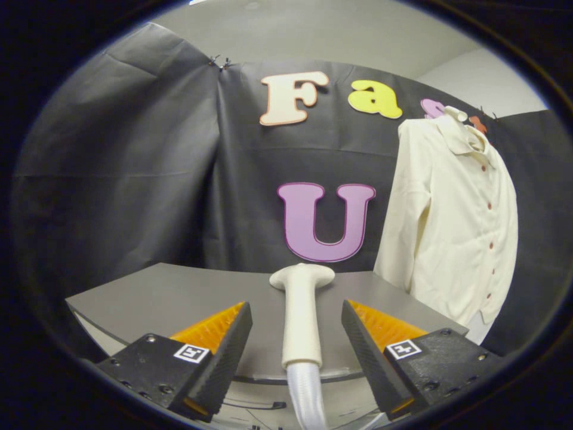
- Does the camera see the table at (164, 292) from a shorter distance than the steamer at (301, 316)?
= nope
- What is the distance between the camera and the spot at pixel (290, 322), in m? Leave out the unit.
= 0.150
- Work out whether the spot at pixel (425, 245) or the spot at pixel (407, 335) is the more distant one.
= spot at pixel (425, 245)
